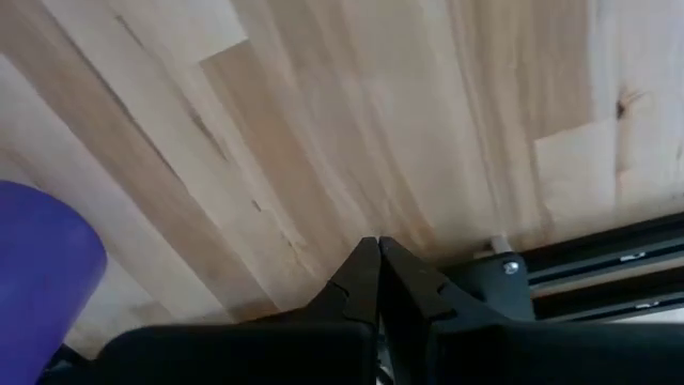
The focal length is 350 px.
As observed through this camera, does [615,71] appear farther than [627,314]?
No

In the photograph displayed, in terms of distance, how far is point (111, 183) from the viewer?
9.25 inches

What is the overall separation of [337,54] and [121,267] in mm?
243

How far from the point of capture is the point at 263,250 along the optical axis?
26.4cm

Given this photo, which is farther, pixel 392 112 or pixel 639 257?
pixel 639 257

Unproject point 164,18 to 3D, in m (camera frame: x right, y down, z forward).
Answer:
(-0.096, -0.090, 0.178)

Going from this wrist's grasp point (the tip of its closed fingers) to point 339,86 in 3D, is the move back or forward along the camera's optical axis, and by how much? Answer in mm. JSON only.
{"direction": "forward", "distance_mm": 86}

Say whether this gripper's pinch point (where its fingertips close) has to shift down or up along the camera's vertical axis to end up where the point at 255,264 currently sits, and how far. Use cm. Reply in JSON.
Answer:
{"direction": "down", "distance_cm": 3.8}

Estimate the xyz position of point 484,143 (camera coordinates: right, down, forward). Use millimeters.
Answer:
(83, -30, 211)

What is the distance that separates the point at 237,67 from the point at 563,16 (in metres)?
0.171

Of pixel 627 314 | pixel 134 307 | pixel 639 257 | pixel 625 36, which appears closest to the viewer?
pixel 625 36

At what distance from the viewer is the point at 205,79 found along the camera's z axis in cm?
19.5

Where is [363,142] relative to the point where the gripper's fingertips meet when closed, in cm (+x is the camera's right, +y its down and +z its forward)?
(-0.1, -4.9, 10.4)

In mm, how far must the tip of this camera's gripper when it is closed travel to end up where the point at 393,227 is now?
140

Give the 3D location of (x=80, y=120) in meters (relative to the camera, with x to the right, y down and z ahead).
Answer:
(-0.164, -0.045, 0.210)

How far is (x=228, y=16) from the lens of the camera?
0.581ft

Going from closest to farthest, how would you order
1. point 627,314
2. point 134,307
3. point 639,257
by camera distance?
1. point 639,257
2. point 627,314
3. point 134,307

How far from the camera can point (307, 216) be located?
245mm

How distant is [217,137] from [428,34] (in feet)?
0.445

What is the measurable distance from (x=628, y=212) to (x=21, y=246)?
1.286 feet

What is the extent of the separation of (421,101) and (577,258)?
0.160 m

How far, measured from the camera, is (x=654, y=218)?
0.236 m

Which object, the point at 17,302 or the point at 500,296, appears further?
the point at 500,296

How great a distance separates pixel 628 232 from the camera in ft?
0.779

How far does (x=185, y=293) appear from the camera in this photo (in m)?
0.293

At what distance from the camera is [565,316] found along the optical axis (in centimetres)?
26.4

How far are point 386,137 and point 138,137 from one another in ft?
0.507
